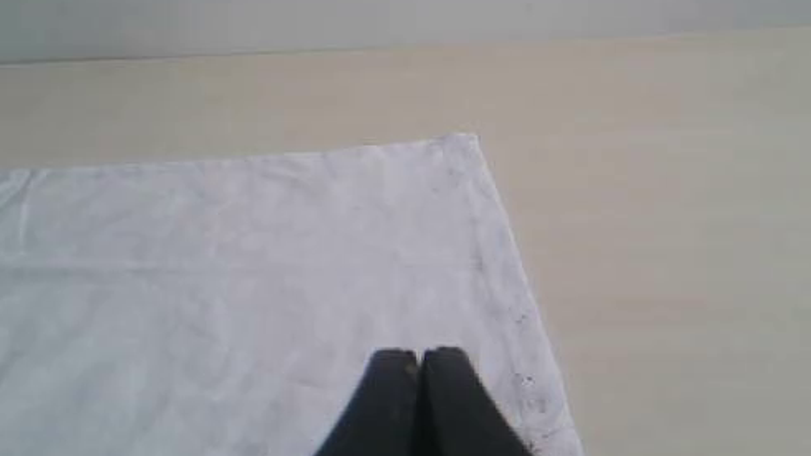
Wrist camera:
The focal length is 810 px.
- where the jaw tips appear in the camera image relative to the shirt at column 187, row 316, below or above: below
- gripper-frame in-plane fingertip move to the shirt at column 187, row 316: 0.110m left, then 0.129m down
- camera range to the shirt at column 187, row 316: 0.404m
